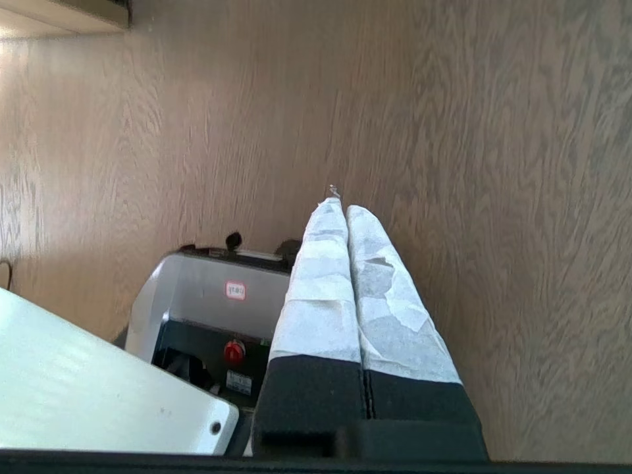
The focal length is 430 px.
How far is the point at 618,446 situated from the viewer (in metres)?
0.64

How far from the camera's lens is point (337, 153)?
0.75 meters

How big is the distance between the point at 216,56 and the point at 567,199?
0.67 meters

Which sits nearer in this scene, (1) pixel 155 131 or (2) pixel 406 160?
(2) pixel 406 160

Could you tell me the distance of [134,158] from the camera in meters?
0.96

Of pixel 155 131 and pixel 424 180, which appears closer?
pixel 424 180

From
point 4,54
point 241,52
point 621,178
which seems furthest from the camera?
point 4,54

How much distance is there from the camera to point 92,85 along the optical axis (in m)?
0.99

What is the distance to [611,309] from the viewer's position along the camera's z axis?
0.62m

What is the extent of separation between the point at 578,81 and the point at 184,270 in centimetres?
60.4

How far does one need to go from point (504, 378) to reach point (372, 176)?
0.39 meters

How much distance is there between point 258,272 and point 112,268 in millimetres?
652

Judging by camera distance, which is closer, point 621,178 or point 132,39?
point 621,178

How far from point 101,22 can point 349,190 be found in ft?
2.05

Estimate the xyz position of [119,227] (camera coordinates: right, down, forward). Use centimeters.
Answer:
(-47.4, -2.3, 100.9)

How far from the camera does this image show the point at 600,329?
62.7 cm

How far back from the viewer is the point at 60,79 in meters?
1.04

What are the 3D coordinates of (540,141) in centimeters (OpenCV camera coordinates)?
(32.4, -13.7, 62.1)

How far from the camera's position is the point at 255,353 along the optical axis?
21.92 inches

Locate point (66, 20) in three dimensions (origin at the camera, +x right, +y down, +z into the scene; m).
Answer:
(-0.521, -0.451, 0.865)

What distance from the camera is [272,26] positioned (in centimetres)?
76.6

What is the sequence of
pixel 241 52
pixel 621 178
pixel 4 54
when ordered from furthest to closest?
pixel 4 54 → pixel 241 52 → pixel 621 178

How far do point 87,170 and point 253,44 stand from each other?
54.9cm
